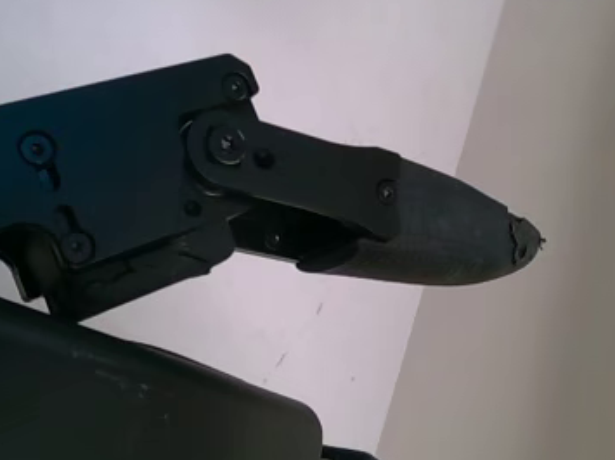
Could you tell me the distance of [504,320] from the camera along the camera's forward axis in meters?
0.68

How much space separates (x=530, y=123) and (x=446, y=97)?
0.15 meters

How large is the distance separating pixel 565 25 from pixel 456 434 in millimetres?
463

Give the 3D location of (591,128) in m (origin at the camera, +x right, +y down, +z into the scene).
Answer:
(0.303, -0.108, 0.741)

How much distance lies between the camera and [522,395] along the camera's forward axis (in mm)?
662

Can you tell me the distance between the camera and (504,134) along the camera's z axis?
0.73m

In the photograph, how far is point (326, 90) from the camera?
0.43 metres

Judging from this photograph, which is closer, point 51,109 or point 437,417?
point 51,109

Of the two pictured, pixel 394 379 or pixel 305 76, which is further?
pixel 394 379

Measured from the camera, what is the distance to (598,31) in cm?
77.2

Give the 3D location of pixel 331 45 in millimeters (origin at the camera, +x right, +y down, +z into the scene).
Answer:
(15, -114, 424)

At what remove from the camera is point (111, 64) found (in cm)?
26.2

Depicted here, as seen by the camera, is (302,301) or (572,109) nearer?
(302,301)

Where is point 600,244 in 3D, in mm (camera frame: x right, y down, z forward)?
(298, 15, 707)

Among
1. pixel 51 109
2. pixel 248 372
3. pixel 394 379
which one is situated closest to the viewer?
pixel 51 109

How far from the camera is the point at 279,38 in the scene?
1.213 feet

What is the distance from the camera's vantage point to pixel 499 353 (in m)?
0.67

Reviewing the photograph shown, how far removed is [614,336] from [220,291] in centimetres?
48.1

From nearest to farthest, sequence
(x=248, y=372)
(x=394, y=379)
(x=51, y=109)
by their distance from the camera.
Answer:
(x=51, y=109) → (x=248, y=372) → (x=394, y=379)

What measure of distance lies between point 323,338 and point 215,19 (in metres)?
0.24

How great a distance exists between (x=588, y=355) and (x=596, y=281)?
7.6 cm

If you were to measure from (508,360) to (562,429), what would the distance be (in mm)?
81

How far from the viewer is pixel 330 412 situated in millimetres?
508
